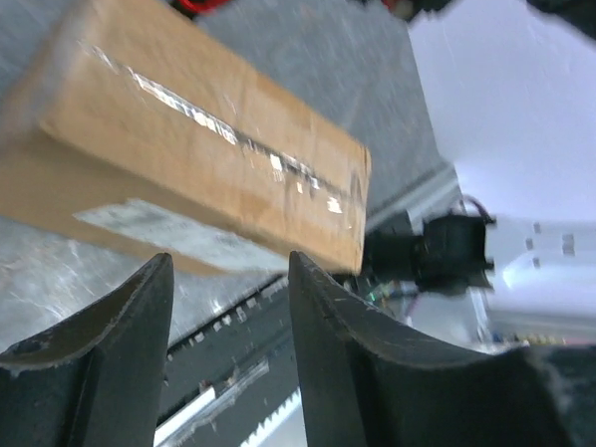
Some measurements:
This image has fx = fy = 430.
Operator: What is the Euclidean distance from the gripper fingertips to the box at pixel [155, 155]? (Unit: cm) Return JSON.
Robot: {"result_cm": 5.5}
